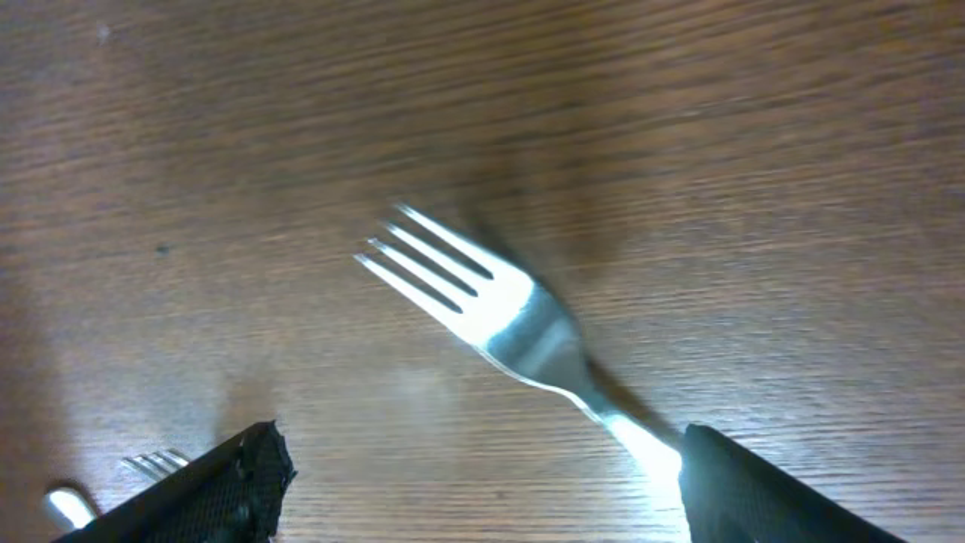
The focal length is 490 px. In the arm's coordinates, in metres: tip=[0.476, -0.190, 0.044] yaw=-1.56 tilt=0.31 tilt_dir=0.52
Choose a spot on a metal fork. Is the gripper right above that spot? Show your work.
Metal fork: at (501, 311)
Going straight down, the gripper lands at: (504, 363)
Gap right in the picture ≈ -0.001 m
Gap up in the picture ≈ 0.015 m
Picture right, in the arm's axes = (cos(yaw), sin(yaw)) = (cos(-1.56), sin(-1.56)) = (0.011, -1.000)
Picture up, in the arm's axes = (-sin(yaw), cos(yaw)) = (1.000, 0.011)
Move = gap right · picture right + gap up · picture up = -0.001 · (0.011, -1.000) + 0.015 · (1.000, 0.011) = (0.015, 0.001) m
Goal = tip + move = (0.476, -0.190) + (0.015, 0.001) = (0.491, -0.189) m
Length of the move = √(0.015² + 0.001²) = 0.015 m
Lined up (within 0.02 m)? 0.015 < 0.02, so yes
